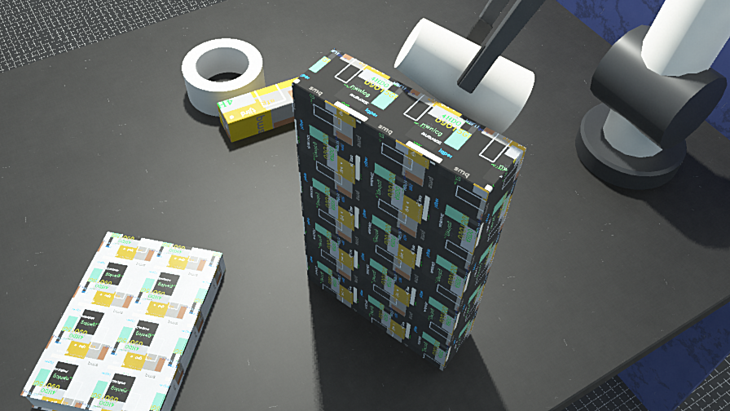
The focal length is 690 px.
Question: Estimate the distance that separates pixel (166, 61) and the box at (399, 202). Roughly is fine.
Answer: Estimated: 61cm.

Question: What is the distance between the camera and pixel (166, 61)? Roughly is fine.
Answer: I'd say 105cm.

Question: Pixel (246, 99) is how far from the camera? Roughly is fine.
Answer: The camera is 95cm from pixel (246, 99).

